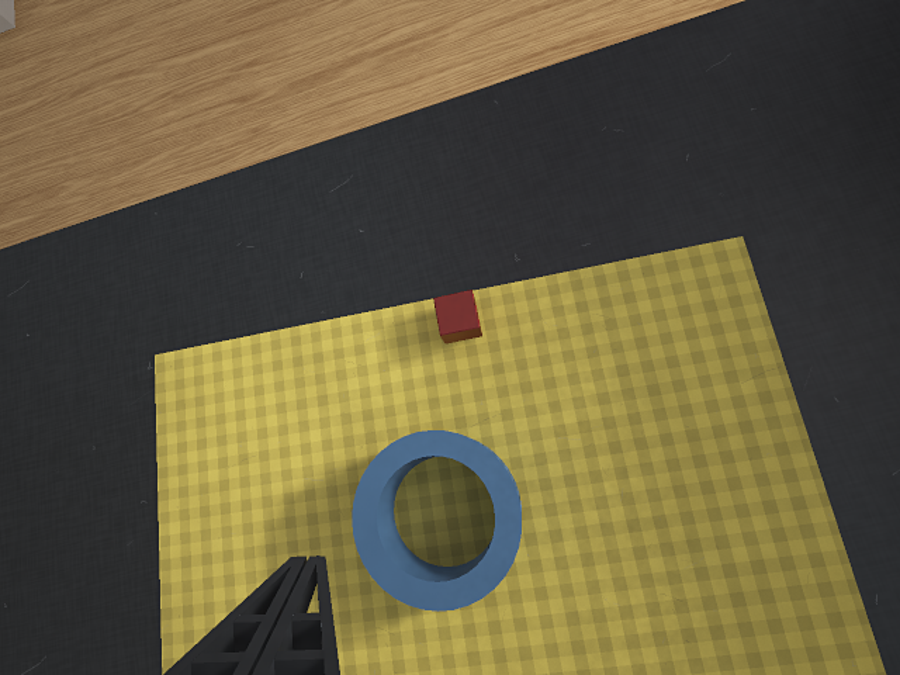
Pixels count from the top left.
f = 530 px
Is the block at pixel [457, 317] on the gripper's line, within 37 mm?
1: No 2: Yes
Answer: 1: No
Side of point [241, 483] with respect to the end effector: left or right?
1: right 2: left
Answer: 2: left
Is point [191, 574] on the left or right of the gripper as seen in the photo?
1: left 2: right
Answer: 1: left
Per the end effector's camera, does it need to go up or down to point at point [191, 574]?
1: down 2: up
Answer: 1: down
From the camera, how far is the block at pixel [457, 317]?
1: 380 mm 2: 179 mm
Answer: 1: 380 mm
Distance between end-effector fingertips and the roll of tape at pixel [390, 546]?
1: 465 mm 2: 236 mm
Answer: 2: 236 mm
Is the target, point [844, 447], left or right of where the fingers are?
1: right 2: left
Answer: 1: right
